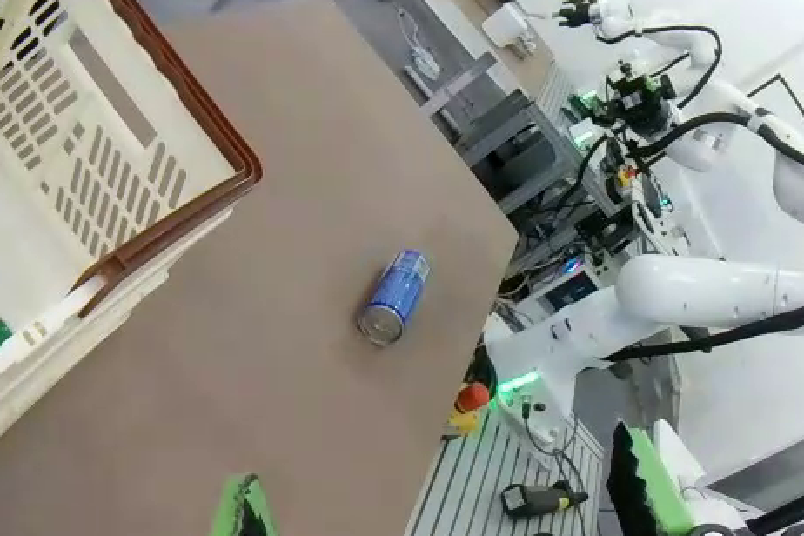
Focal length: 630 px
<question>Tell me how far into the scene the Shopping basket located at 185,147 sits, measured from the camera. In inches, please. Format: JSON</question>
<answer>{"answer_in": 14}</answer>
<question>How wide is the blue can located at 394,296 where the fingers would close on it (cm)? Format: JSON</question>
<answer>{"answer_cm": 6}</answer>
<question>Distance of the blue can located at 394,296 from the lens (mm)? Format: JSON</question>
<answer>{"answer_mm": 700}</answer>
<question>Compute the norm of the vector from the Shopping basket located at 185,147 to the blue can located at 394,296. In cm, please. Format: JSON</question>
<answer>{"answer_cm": 36}</answer>
